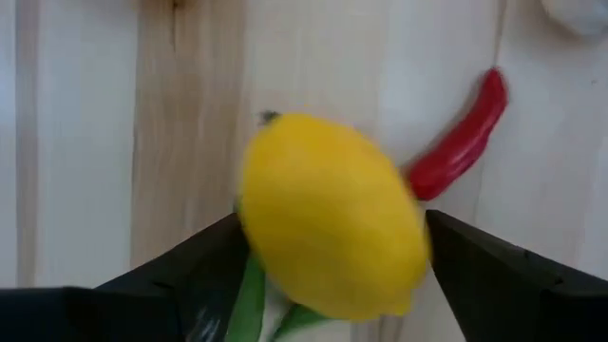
How far must the arm move sideways so the gripper is aligned with the yellow lemon seen at (x=330, y=214)? In mm, please.
=> 5 mm left.
Forward distance along the gripper's axis, fingertips to the red chilli seen at (x=457, y=152)? In mm, please.
=> Roughly 8 mm.
In the wrist camera, up or down from the end effector centerline, how far is the red chilli seen at (x=457, y=152)? In mm, please.
=> 25 mm up.
How much lateral travel brings the tool tip in line with the red chilli seen at (x=457, y=152)? In mm, please.
=> 42 mm right.
How far vertically does the yellow lemon seen at (x=330, y=214) sit from the gripper's forward line, in the gripper's own frame? In mm, please.
=> 21 mm up.
How far away from the viewer does the yellow lemon seen at (x=330, y=214) sit? In mm, please.
=> Roughly 72 mm.
